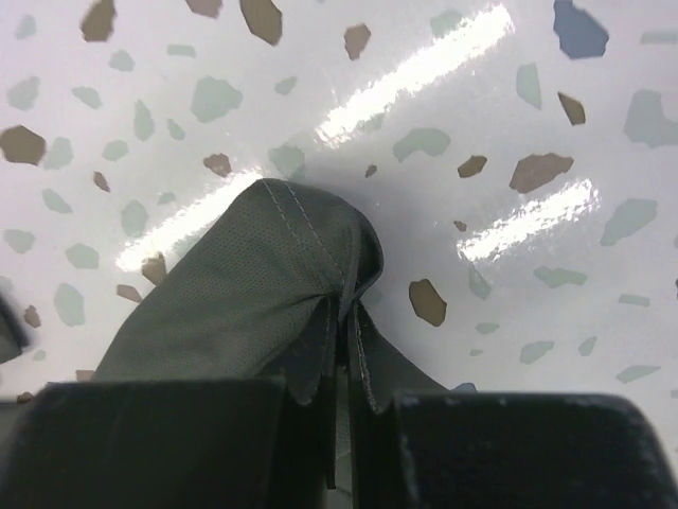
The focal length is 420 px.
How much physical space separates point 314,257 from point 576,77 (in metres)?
0.106

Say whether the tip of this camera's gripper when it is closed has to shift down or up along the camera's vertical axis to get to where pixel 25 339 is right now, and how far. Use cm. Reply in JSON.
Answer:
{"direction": "down", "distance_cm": 1.9}

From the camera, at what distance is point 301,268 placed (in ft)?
0.518

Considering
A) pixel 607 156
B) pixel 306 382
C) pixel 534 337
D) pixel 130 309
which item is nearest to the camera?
pixel 306 382

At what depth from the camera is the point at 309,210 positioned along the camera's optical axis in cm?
15.3

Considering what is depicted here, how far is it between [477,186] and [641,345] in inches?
3.43

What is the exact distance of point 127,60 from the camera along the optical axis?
15.1 cm

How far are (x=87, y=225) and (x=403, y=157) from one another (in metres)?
0.133

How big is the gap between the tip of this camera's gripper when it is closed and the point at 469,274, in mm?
49

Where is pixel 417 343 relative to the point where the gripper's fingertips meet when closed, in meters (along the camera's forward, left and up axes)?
(0.018, -0.030, -0.015)

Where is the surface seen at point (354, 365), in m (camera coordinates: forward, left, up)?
(0.088, -0.001, -0.022)

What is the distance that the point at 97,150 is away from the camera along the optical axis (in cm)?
16.3

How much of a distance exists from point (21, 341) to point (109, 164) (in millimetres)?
103

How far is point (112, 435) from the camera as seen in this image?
0.031 metres

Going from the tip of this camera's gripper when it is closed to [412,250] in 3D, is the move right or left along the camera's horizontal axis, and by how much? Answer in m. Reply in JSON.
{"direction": "right", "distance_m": 0.026}

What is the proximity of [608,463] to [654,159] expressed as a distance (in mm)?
143

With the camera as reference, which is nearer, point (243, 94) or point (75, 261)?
point (243, 94)

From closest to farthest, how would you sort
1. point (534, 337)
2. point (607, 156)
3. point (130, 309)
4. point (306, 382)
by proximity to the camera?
point (306, 382)
point (607, 156)
point (534, 337)
point (130, 309)

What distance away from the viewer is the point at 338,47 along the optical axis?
14.0 cm

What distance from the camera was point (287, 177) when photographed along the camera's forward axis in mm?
155

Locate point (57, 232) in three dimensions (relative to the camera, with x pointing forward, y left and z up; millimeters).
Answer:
(176, 124, 12)

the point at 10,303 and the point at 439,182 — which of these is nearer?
the point at 439,182

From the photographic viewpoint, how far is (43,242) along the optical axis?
0.585 ft

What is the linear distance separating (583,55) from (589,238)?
6.0cm

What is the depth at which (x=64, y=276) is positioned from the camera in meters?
0.182

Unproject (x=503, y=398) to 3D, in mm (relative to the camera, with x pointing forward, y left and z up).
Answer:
(33, -12, -11)

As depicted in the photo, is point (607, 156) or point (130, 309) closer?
point (607, 156)
